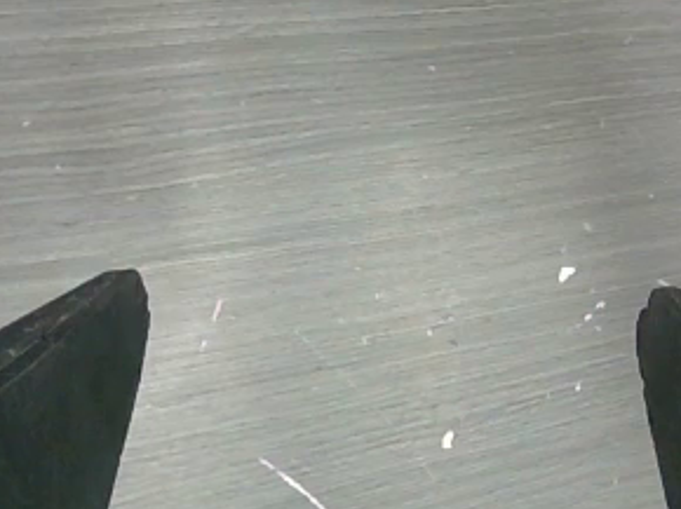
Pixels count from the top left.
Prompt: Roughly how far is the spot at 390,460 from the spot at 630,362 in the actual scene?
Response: It comes to 14.8 centimeters.

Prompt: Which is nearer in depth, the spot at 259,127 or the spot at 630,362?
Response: The spot at 259,127 is closer to the camera.

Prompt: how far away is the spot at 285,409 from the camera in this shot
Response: 44.6 centimeters, roughly.

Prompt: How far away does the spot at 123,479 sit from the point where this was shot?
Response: Somewhere near 42.6 centimeters.

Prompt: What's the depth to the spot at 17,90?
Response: Roughly 39.2 centimeters from the viewpoint.

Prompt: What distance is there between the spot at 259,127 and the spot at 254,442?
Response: Looks like 14.8 centimeters.

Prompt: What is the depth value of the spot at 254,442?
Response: It's 44.4 centimeters away.

